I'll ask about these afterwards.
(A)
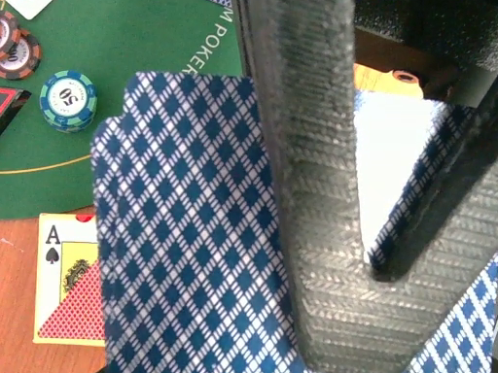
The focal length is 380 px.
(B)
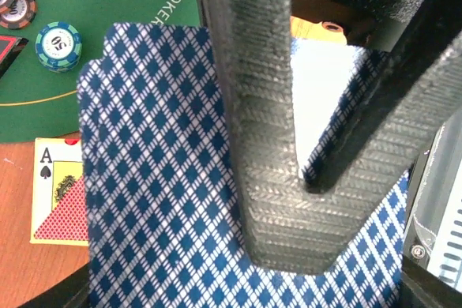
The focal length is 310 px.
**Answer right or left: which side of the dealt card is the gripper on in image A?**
right

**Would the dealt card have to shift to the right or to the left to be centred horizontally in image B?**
right

